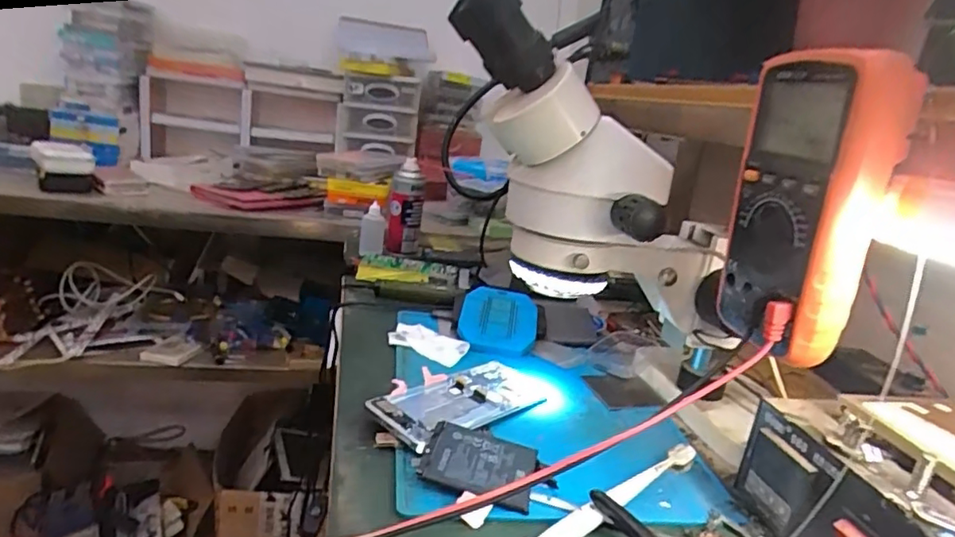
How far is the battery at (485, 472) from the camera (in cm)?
41.4
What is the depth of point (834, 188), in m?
0.328
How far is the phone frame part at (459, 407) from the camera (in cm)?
50.1
